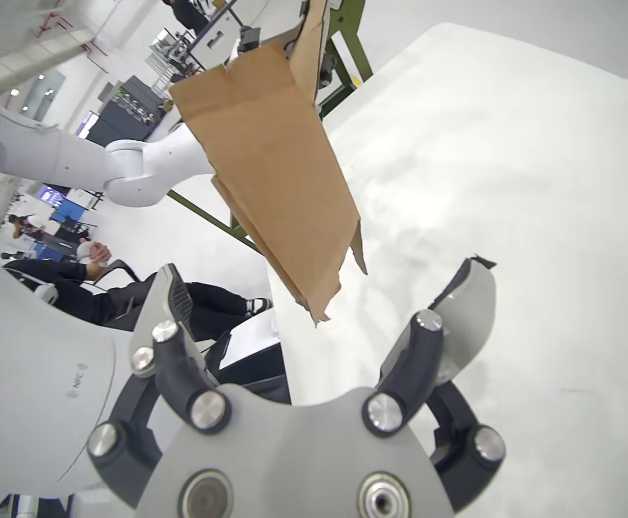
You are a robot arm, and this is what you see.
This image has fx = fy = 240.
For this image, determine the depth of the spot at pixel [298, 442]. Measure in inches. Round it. Maybe 2 inches.
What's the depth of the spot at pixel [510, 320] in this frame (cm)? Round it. Close to 23 centimetres.
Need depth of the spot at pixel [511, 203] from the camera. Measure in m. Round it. Depth: 0.27 metres.
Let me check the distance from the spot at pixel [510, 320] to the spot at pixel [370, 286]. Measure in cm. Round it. That's roughly 16 centimetres.
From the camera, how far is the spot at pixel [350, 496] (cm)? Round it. The spot at pixel [350, 496] sits about 4 centimetres away.
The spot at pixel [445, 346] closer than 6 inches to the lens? Yes.
